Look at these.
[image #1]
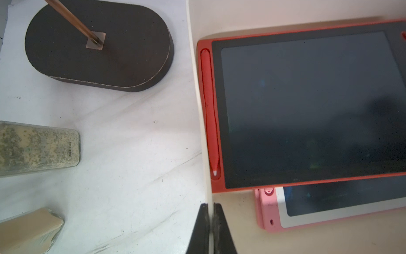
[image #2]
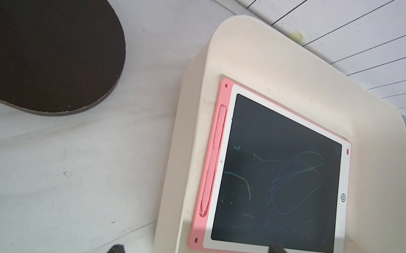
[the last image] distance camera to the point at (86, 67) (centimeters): 17.7
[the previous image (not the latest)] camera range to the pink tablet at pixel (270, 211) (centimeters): 14.8
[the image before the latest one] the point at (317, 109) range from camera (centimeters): 13.1
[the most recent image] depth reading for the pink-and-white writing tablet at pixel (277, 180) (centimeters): 27.5
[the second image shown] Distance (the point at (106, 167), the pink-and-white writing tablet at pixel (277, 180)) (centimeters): 20.7
